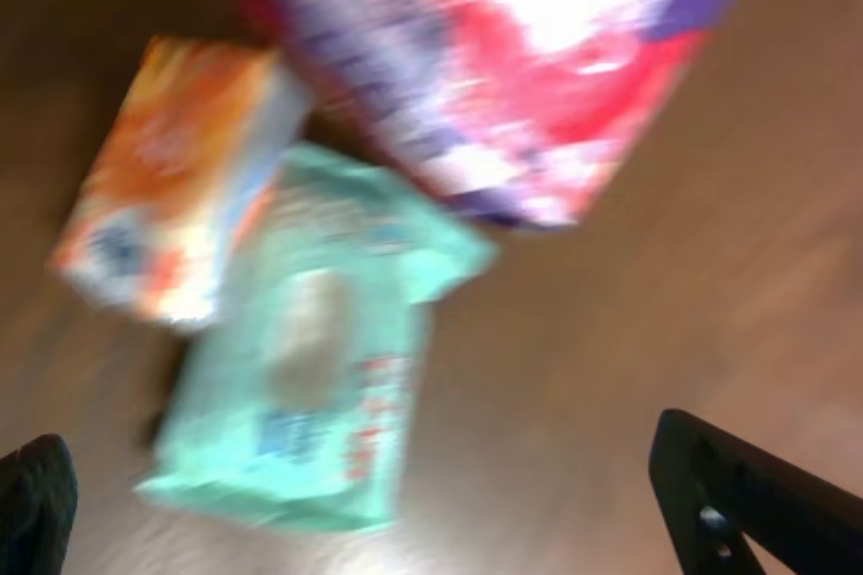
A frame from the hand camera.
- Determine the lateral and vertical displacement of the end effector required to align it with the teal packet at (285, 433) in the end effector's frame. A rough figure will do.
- Go 2 cm to the left and 5 cm down.
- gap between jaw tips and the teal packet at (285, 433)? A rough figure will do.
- About 8 cm from the teal packet at (285, 433).
